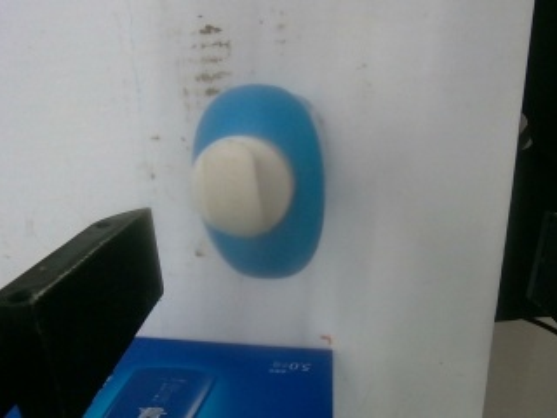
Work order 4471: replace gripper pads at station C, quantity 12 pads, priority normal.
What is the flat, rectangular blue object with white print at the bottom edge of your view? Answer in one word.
Box
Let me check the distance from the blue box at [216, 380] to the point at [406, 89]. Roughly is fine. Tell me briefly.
The distance is about 270 millimeters.
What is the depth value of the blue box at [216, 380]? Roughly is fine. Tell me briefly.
The camera is 302 millimeters from the blue box at [216, 380].
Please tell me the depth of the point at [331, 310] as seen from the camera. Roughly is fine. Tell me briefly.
Around 328 millimeters.
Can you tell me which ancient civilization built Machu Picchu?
Machu Picchu was built by the Inca civilization.
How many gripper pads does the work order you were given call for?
12 pads
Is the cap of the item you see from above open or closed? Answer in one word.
Closed
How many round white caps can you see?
Just one
